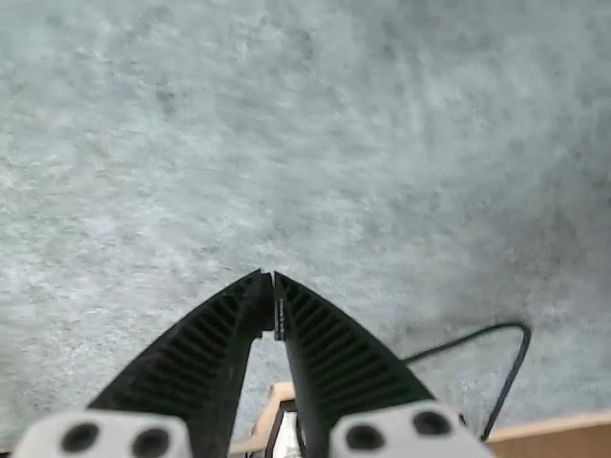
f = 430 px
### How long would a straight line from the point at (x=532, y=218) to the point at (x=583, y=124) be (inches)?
1.7 in

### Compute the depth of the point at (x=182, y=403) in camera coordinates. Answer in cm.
8.5 cm

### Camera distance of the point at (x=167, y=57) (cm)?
16.4 cm

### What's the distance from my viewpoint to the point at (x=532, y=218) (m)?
0.193 m

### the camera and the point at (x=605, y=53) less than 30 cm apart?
yes

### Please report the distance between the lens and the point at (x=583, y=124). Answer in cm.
16.9 cm

